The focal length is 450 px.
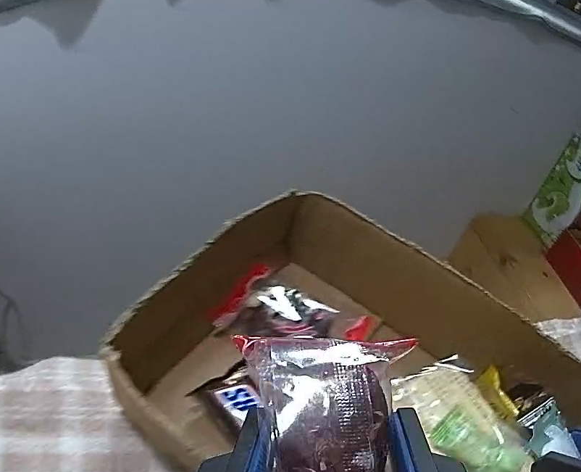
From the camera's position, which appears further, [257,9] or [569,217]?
[569,217]

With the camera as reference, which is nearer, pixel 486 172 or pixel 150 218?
pixel 150 218

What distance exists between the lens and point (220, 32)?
517 mm

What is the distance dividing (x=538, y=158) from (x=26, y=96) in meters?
0.886

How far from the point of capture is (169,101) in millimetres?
567

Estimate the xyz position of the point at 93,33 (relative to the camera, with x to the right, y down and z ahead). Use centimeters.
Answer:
(-24.3, -25.5, 47.3)

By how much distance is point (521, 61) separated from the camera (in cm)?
62.1

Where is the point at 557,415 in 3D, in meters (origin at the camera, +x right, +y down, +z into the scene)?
(0.150, 0.097, 0.203)

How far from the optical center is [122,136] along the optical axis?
0.580m

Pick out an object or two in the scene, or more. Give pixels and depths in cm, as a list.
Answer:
- red-edged dark snack packet (330, 448): 9.8 cm

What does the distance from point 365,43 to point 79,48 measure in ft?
1.218

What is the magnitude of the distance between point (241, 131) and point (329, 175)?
169mm

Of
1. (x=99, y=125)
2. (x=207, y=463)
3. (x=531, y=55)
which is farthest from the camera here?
(x=531, y=55)

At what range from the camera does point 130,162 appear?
0.612 metres

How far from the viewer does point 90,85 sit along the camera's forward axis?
1.694 feet

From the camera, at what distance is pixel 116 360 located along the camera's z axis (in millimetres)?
176

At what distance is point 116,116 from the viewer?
0.558m

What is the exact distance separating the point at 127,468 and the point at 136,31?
0.484 m
